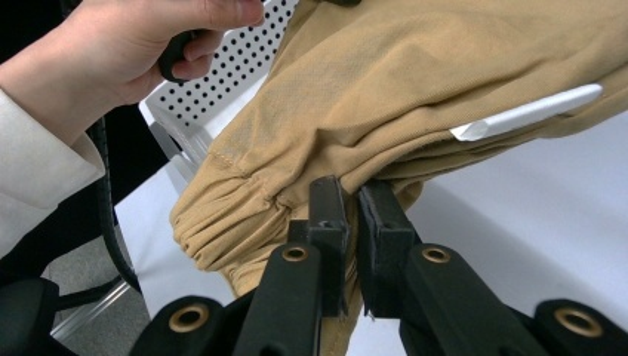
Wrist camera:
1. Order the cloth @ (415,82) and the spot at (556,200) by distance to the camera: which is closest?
the cloth @ (415,82)
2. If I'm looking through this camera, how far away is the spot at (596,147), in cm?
25.9 cm
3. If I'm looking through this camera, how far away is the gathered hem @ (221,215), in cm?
11.5 cm
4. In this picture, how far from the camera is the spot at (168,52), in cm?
20.3 cm
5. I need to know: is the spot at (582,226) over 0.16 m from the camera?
yes
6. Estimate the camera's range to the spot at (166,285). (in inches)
13.3 in
